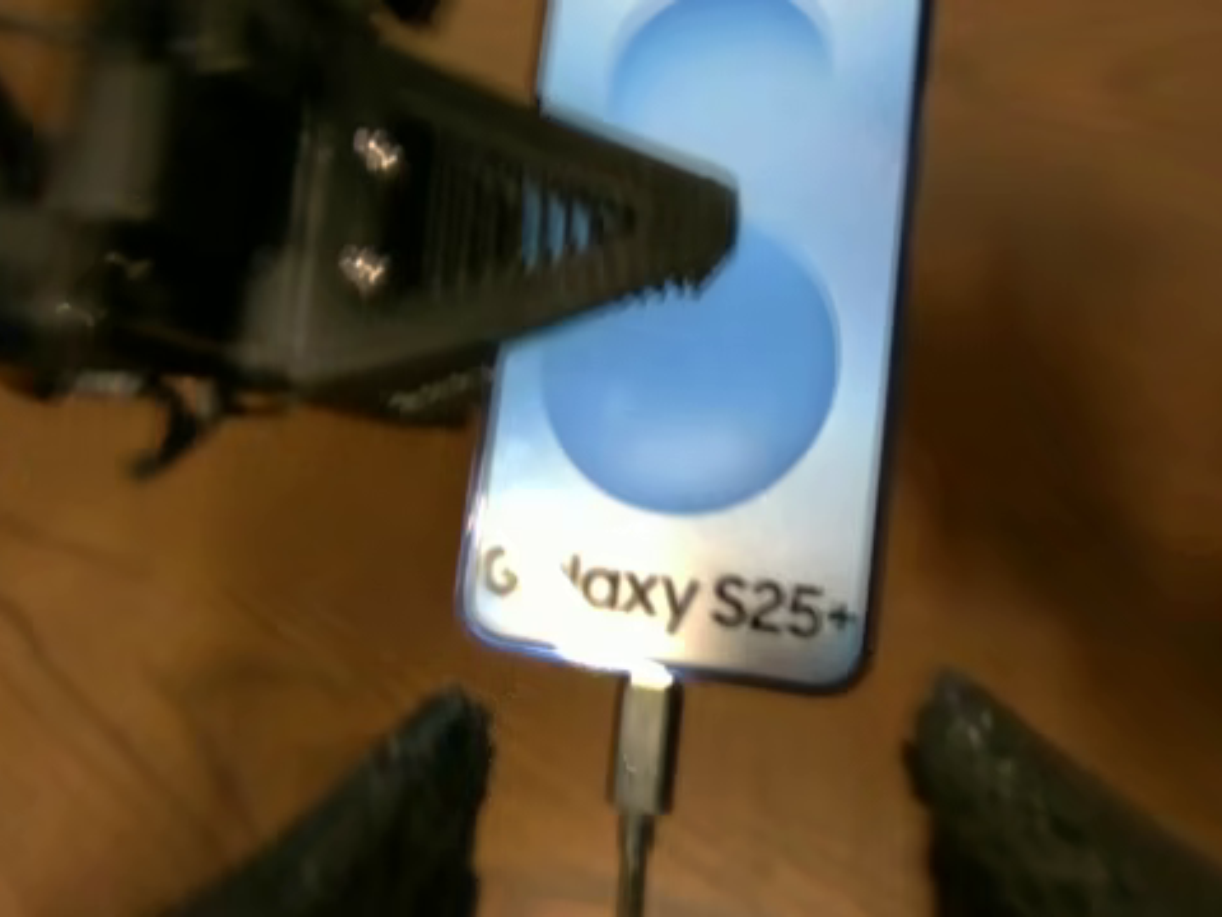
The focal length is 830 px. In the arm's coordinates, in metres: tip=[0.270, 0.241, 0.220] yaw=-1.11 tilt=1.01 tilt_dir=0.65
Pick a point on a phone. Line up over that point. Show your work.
Phone: pixel (670, 538)
Where the gripper would land: (863, 895)
Offset right in the picture ≈ -0.010 m
Offset up in the picture ≈ 0.042 m
Picture right, in the arm's axes = (cos(yaw), sin(yaw)) = (cos(-1.11), sin(-1.11)) = (0.445, -0.896)
Picture up, in the arm's axes = (-sin(yaw), cos(yaw)) = (0.896, 0.445)
Move = offset right × picture right + offset up × picture up = -0.010 × (0.445, -0.896) + 0.042 × (0.896, 0.445) = (0.033, 0.028) m
New position = tip + move = (0.270, 0.241) + (0.033, 0.028) = (0.303, 0.269) m
Length of the move = √(0.033² + 0.028²) = 0.043 m
Lined up before moving (within 0.02 m)? 0.043 ≥ 0.02, so no
